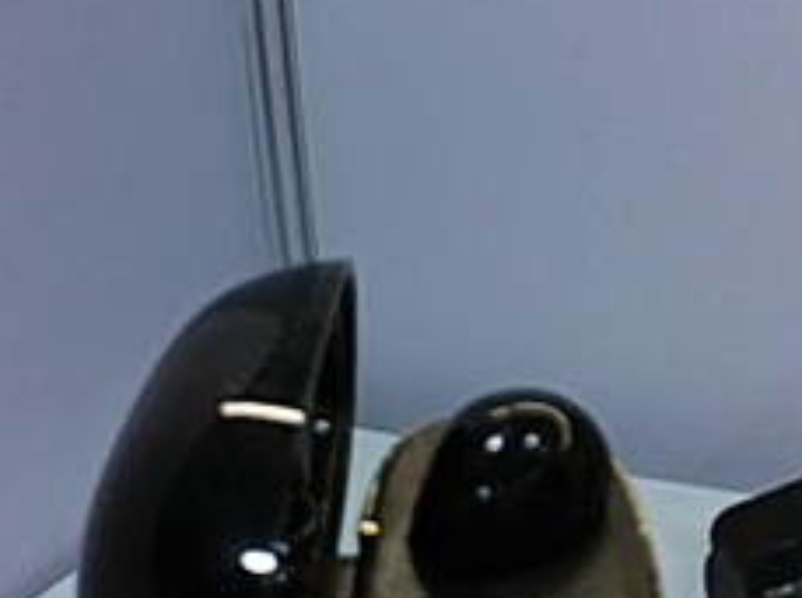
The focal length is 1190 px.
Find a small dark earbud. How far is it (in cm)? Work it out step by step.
Location: (516, 484)
Edge pixels: (425, 484), (607, 484)
Apparent size = 607 - 425 = 182 px
Physical size ≈ 1.4 cm
Distance from the camera = focal length × physical size / apparent size = 1190 × 1.4 / 182 = 9.2 cm
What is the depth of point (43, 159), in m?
0.772
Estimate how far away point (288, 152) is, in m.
1.016
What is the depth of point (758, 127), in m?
0.835
